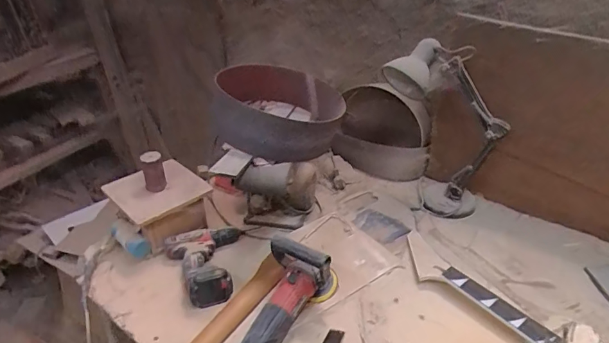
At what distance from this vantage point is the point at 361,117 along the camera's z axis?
1392 mm

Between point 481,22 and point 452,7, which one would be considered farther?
point 452,7

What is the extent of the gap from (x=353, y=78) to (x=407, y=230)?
520 mm

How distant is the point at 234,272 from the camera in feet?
3.358

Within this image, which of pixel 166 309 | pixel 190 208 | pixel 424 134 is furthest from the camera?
pixel 424 134

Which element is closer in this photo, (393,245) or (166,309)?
(166,309)

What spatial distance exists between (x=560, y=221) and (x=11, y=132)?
1.944 meters

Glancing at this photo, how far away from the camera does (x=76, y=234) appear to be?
157.5 centimetres

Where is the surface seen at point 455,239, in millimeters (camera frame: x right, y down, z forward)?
(376, 168, 1049)

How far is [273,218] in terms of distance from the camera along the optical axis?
111.6 centimetres

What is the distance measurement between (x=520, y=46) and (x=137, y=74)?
1.585 meters

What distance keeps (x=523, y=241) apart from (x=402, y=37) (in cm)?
66.0

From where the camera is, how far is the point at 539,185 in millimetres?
1046

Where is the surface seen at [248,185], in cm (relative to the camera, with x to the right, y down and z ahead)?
(-11.9, 3.1, 89.7)

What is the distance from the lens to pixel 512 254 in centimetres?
99.7

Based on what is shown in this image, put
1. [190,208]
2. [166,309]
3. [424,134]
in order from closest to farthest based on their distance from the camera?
[166,309]
[190,208]
[424,134]

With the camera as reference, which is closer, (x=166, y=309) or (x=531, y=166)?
(x=166, y=309)

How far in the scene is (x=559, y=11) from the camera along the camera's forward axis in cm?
97.3

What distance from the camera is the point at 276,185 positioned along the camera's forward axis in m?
0.892

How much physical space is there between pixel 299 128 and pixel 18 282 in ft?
5.405

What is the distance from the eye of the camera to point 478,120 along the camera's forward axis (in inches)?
41.65

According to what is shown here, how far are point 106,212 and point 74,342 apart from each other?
0.559 metres

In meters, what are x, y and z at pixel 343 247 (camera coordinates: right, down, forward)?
(0.096, 0.188, 1.043)
